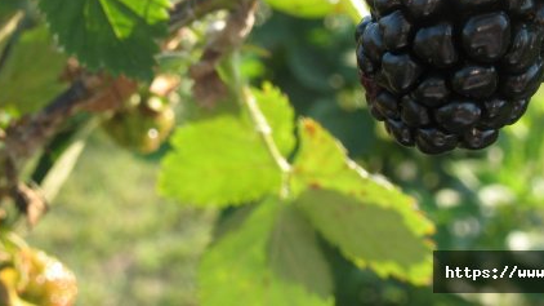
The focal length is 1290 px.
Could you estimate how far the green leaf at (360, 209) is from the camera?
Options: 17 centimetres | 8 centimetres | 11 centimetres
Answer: 17 centimetres
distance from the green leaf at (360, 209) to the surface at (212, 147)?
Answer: 2 centimetres
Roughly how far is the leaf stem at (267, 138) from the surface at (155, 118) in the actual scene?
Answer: 2 centimetres
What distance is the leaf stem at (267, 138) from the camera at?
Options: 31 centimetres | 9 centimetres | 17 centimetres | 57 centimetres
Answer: 17 centimetres
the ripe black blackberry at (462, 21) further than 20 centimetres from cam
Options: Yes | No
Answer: No
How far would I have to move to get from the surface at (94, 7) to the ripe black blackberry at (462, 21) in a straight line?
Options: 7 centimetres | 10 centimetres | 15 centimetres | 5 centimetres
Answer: 5 centimetres
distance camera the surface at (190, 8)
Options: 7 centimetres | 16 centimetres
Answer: 16 centimetres
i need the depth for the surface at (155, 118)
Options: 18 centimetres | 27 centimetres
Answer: 18 centimetres
